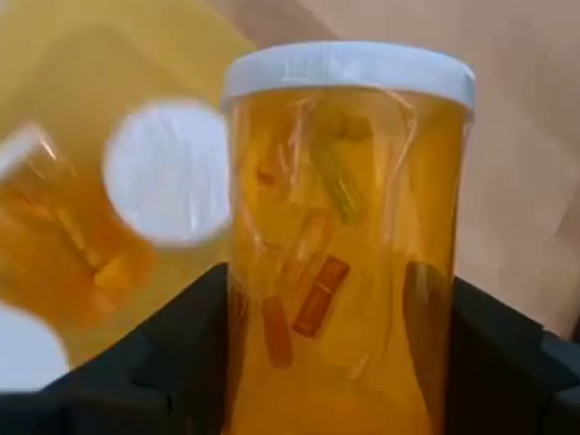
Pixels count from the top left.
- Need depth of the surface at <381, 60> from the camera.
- around 7.2 cm
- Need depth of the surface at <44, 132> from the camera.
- around 20.1 cm
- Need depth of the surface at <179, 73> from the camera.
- around 22.1 cm
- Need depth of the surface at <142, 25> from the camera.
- around 21.2 cm
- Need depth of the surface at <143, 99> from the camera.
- around 21.5 cm
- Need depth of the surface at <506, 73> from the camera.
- around 29.9 cm
